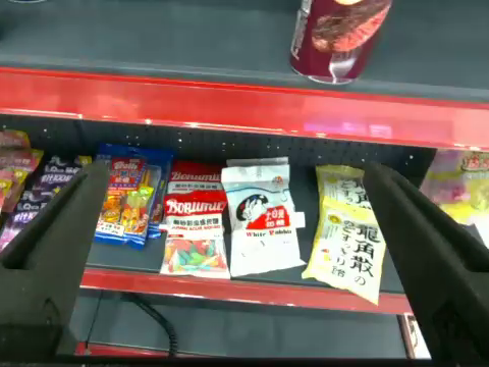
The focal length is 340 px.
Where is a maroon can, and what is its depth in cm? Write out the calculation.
Location: (337, 36)
Edges: (292, 42), (374, 42)
Size in the image = 374 − 292 = 82 px
True size ≈ 6.1 cm
Distance = focal length × true size / size in the image = 340 × 6.1 / 82 = 25.3 cm
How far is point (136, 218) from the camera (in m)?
0.653
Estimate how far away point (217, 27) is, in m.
0.344
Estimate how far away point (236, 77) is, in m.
0.280
